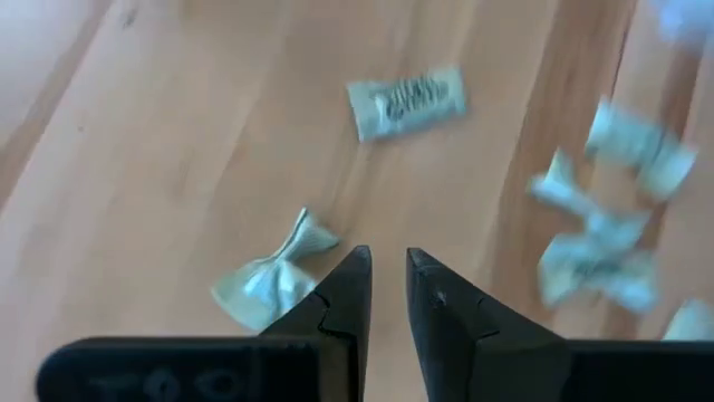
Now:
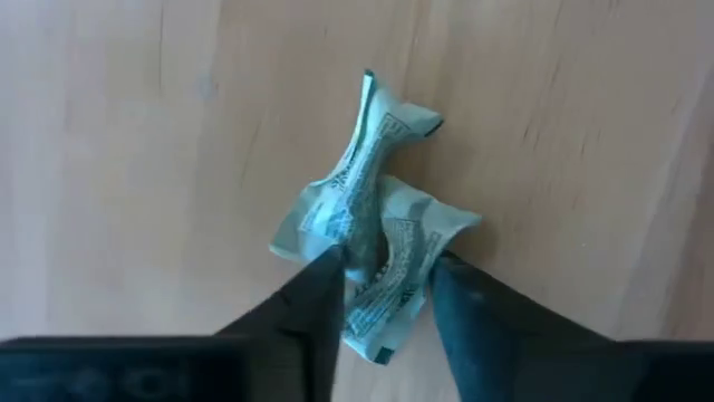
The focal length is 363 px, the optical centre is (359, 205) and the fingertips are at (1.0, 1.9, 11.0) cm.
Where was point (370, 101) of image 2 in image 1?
[304, 223]
